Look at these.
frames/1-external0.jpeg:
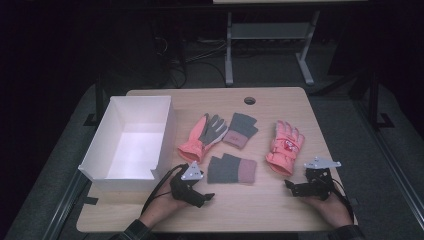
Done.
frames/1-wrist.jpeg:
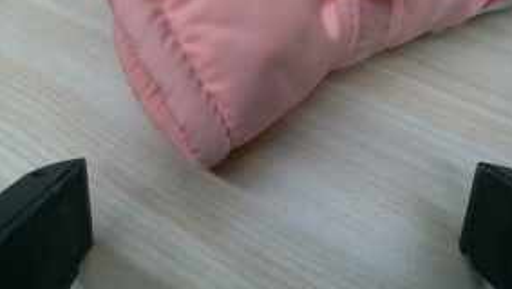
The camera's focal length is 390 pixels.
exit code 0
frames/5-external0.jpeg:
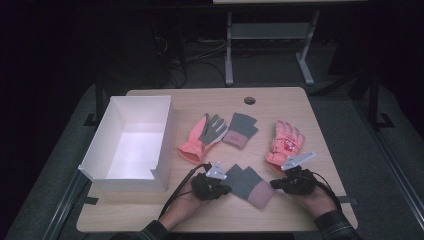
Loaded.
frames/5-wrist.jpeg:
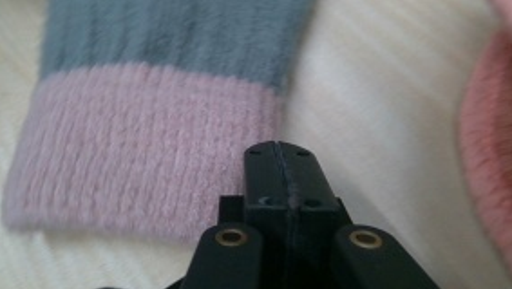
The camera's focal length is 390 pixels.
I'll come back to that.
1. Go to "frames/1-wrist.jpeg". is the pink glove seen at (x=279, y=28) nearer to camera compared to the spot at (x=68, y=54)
Yes.
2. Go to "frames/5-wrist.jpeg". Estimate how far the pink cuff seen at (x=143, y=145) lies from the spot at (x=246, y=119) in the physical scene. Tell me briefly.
I'd say 3 cm.
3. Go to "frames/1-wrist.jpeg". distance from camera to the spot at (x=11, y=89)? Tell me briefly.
Maybe 12 cm.
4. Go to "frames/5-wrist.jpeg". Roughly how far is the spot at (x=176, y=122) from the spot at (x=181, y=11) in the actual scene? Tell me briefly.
Approximately 4 cm.
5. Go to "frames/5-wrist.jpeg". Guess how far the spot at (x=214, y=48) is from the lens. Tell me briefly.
Close to 14 cm.
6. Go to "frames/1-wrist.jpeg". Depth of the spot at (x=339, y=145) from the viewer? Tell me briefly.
I'd say 11 cm.
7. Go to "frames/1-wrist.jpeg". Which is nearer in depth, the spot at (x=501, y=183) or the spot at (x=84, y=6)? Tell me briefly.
It looks like the spot at (x=501, y=183) is nearer.
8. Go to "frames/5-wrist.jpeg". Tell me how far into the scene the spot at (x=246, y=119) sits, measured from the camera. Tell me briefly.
About 13 cm from the camera.
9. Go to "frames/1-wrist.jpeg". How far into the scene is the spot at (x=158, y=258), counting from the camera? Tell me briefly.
About 10 cm.
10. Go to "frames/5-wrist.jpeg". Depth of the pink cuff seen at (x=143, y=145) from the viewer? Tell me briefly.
That's 13 cm.
